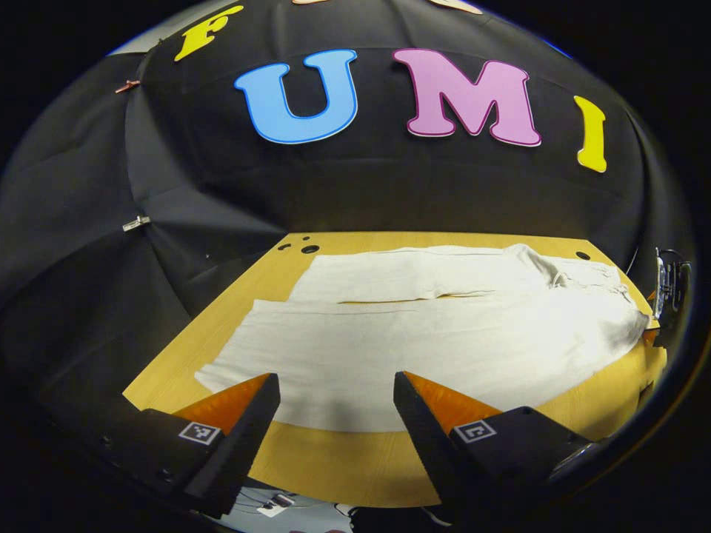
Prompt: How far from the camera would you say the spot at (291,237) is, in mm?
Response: 734 mm

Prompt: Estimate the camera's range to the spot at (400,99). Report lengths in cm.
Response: 38.1 cm

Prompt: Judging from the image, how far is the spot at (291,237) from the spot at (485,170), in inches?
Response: 23.8 in

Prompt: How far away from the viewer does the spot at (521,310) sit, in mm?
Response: 336 mm

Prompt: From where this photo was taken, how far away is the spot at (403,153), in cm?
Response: 48.2 cm

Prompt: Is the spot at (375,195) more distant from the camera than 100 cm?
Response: nope

